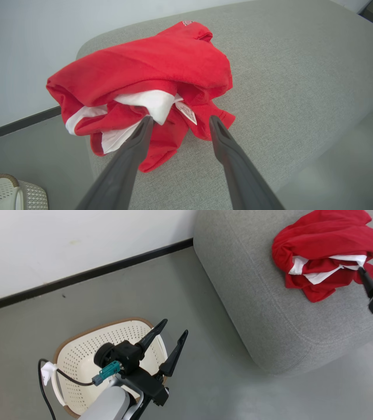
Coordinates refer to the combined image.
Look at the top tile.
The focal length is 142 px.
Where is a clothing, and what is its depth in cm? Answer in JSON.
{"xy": [151, 61], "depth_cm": 12.4}
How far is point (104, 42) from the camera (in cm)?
30.9
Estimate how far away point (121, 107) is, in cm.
14.0
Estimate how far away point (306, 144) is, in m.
0.210
